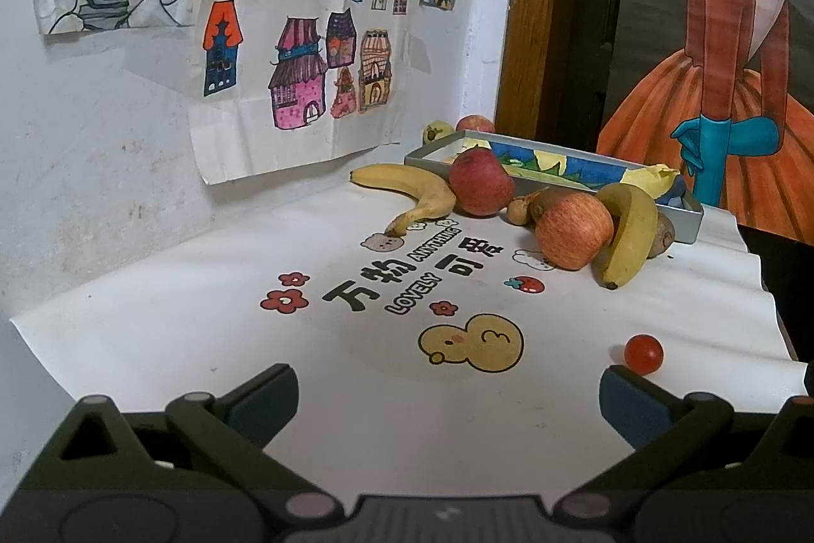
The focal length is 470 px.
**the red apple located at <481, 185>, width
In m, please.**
0.056 m.

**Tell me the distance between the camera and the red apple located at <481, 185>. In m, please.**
0.452 m.

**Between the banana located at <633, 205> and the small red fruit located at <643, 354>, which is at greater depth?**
The banana.

